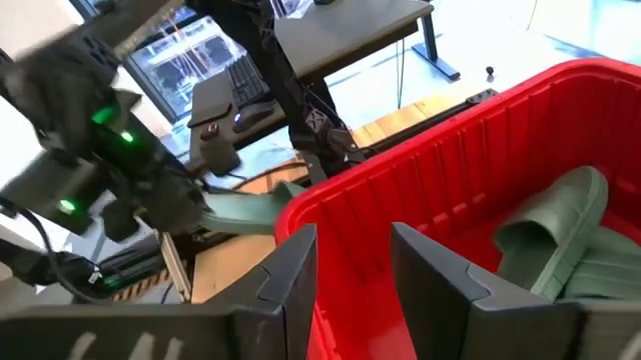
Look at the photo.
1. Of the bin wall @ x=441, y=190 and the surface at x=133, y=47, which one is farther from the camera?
bin wall @ x=441, y=190
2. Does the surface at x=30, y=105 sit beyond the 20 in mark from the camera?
No
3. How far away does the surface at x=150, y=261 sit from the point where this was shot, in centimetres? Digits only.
69.8
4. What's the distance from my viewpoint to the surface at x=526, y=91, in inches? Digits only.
16.1
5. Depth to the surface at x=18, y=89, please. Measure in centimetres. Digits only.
25.4
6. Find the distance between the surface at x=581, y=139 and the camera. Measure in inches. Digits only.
17.2
